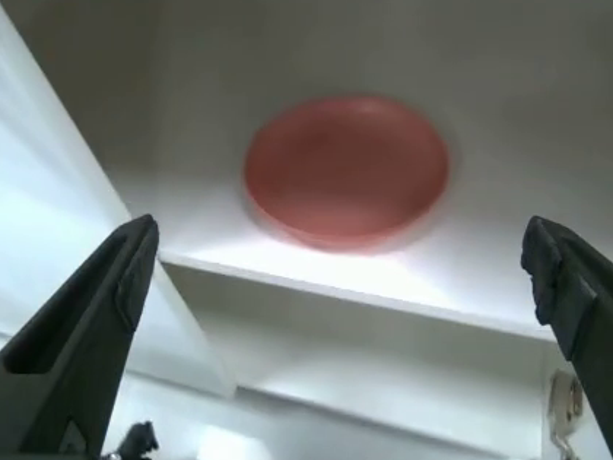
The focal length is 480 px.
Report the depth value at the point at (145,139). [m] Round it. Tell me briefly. The range from the camera to the point at (145,139) is 0.45 meters.
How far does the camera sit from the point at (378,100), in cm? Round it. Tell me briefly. The z-distance from the camera to the point at (378,100) is 41 centimeters.
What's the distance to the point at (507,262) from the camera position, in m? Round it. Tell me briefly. From the viewpoint of this photo, the point at (507,262) is 0.33 meters away.
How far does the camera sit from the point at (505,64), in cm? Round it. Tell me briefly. The point at (505,64) has a depth from the camera of 44 centimeters.
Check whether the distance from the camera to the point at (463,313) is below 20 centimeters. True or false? false
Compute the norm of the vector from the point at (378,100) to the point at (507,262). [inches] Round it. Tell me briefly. The distance separating the point at (378,100) and the point at (507,262) is roughly 7 inches.
